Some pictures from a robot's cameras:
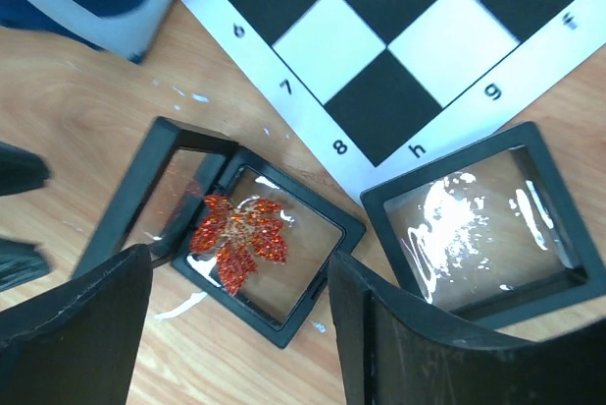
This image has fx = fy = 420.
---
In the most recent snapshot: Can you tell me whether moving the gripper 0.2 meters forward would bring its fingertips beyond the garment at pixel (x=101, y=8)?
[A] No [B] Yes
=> B
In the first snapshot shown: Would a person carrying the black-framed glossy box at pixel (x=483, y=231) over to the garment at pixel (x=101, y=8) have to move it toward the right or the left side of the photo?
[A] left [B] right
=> A
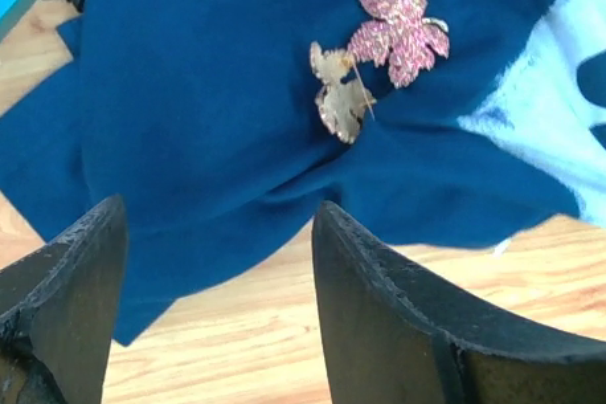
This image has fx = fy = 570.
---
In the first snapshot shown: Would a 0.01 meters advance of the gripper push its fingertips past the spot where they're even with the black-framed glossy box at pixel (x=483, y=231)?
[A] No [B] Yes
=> A
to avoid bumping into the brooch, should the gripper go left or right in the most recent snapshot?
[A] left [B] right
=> A
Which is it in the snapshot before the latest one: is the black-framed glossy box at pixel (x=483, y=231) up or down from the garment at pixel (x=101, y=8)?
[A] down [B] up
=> A
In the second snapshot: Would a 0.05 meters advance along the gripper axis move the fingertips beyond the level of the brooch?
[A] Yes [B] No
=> B
